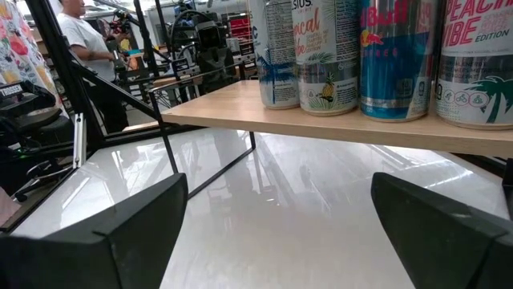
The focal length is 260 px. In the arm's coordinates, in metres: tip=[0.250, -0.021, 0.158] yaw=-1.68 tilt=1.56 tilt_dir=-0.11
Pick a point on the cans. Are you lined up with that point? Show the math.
Cans: pixel (364, 46)
Where the gripper would land if lowered vertically: below the picture
Gap right in the picture ≈ 0.084 m
Gap up in the picture ≈ 0.125 m
Picture right, in the arm's axes = (cos(yaw), sin(yaw)) = (cos(-1.68), sin(-1.68)) = (-0.109, -0.994)
Picture up, in the arm's axes = (-sin(yaw), cos(yaw)) = (0.994, -0.109)
Move = gap right × picture right + gap up × picture up = 0.084 × (-0.109, -0.994) + 0.125 × (0.994, -0.109) = (0.115, -0.097) m
Target = tip + move = (0.250, -0.021) + (0.115, -0.097) = (0.365, -0.118) m
Length of the move = √(0.115² + (-0.097)²) = 0.150 m
Lined up (within 0.02 m)? 0.150 ≥ 0.02, so no
